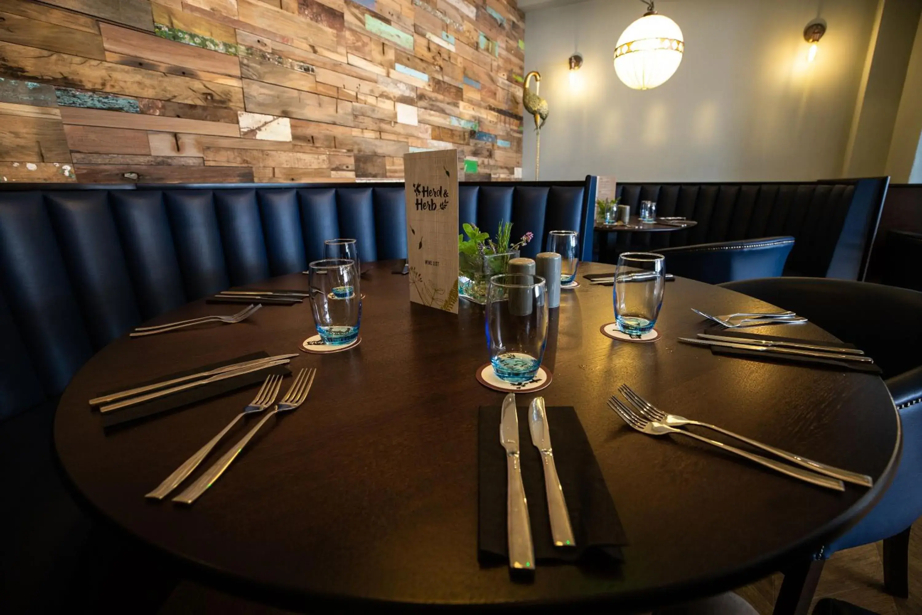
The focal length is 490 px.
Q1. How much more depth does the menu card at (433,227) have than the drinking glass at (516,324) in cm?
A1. Approx. 23.1 cm

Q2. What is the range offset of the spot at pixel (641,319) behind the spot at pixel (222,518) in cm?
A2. Approx. 28.6 cm

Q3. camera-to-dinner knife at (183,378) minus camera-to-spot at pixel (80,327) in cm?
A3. Approx. -48.0 cm

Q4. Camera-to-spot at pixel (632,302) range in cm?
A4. Approx. 59.8 cm

